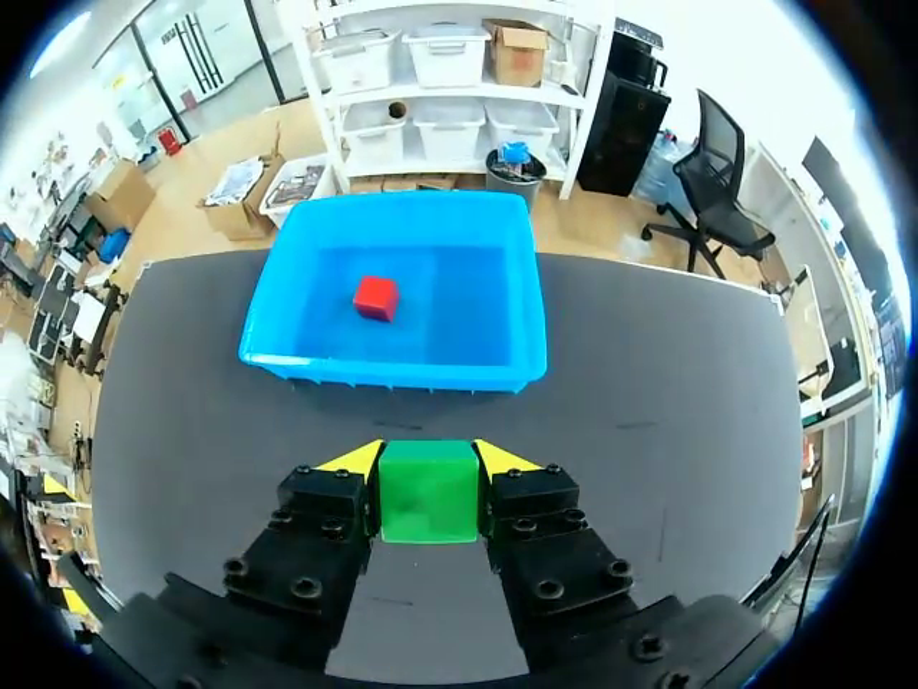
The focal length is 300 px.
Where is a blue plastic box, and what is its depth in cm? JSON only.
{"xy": [273, 325], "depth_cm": 24.1}
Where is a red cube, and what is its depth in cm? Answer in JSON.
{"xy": [376, 297], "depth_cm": 25.1}
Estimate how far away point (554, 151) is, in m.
1.224
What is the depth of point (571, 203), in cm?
130.5
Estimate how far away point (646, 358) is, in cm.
25.2
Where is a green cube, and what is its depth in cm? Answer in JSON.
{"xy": [428, 493], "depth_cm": 8.9}
